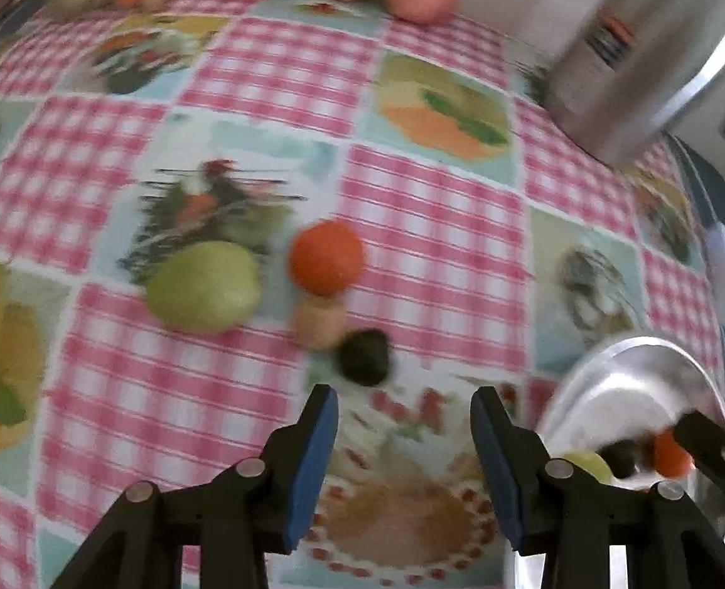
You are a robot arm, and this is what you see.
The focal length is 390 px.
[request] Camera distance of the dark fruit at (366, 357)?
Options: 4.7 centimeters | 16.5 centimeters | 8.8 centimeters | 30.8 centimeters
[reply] 16.5 centimeters
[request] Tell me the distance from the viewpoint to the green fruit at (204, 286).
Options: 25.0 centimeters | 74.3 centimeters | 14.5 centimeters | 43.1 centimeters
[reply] 14.5 centimeters
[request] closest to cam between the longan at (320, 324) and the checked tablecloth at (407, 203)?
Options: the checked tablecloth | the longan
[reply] the longan
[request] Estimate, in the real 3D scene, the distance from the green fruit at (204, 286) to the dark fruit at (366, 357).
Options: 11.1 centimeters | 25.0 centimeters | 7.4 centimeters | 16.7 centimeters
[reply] 7.4 centimeters
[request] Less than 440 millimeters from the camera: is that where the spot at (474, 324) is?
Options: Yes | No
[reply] Yes
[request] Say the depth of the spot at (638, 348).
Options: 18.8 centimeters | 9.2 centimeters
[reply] 18.8 centimeters
